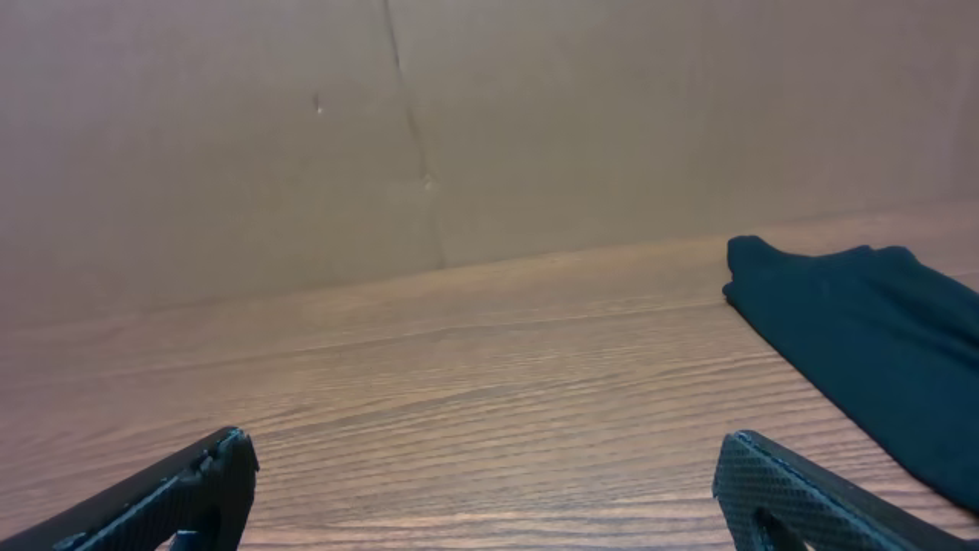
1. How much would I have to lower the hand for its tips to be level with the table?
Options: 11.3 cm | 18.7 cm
18.7 cm
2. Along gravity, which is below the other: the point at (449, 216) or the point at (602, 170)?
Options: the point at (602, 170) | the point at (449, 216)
the point at (449, 216)
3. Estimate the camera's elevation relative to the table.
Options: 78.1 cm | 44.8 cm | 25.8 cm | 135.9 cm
25.8 cm
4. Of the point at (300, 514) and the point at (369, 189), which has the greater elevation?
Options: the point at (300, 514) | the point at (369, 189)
the point at (369, 189)
